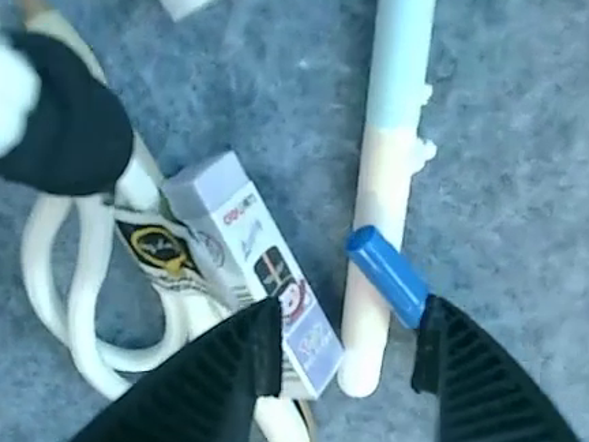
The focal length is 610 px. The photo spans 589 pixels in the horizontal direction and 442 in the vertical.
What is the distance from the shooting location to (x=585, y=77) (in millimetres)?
139

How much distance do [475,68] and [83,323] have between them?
0.110 m

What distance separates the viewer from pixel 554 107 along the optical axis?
0.141m

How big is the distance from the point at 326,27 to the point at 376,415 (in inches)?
4.12

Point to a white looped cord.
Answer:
(79, 308)

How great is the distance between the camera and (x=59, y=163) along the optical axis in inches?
4.26

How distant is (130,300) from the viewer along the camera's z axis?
0.522 feet

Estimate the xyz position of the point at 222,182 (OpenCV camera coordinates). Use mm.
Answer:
(-15, -8, 134)

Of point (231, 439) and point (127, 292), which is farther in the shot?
point (127, 292)

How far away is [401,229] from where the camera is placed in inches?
5.70

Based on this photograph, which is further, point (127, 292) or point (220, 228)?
point (127, 292)

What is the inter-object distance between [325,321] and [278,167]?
0.039m

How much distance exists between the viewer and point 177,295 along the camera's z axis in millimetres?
148

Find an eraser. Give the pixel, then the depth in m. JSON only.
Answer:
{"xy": [248, 265], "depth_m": 0.134}

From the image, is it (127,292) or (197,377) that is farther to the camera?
(127,292)

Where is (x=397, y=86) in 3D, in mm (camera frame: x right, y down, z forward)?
(22, -29, 131)

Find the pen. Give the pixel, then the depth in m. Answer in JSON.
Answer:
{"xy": [401, 36], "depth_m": 0.128}

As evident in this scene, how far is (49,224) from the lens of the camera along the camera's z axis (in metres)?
0.148

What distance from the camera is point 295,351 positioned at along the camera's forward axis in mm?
143

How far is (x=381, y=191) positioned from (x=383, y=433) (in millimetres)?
75
